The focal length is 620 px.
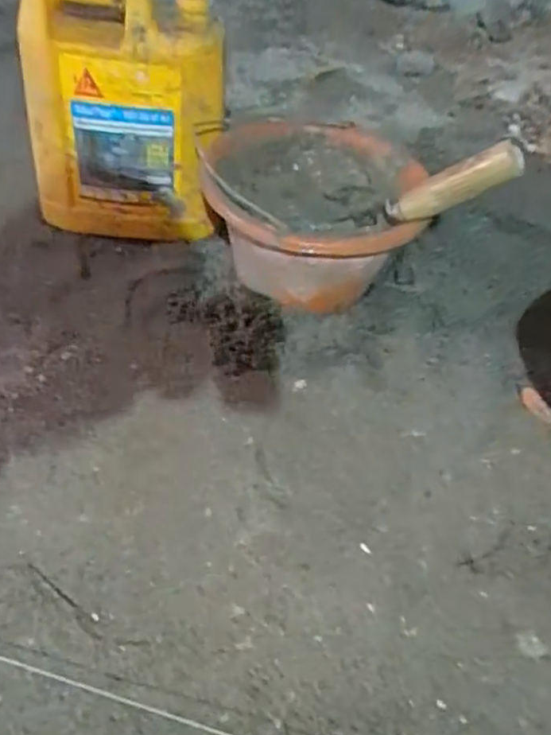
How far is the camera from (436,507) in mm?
603

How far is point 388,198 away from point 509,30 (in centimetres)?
100.7

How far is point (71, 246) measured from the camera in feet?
2.743

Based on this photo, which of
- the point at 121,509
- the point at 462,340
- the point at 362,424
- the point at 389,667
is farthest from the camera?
the point at 462,340

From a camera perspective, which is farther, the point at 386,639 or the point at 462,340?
the point at 462,340

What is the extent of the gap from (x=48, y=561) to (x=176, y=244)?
459 mm

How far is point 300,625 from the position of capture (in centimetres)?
52.1

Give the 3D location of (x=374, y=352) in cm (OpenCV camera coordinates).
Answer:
(11.4, -1.7, 71.0)

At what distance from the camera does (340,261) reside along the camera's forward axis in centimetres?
63.8

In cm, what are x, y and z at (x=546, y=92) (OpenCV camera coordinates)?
(51.4, -52.0, 119.7)

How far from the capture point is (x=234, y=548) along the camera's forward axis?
0.563m

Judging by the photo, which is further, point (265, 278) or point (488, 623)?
point (265, 278)

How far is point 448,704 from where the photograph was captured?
488 mm

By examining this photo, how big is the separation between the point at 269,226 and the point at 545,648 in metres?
0.449

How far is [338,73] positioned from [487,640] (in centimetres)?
101.4

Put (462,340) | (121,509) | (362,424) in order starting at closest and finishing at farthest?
1. (121,509)
2. (362,424)
3. (462,340)

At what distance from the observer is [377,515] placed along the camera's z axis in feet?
1.937

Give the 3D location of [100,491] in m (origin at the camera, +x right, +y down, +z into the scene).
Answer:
(-0.168, 0.119, 0.588)

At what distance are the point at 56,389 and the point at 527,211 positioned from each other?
0.707 metres

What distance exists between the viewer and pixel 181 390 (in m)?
0.667

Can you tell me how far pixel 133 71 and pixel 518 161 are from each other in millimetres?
420

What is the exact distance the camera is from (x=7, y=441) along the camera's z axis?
24.20 inches

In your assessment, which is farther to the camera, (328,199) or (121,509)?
(328,199)
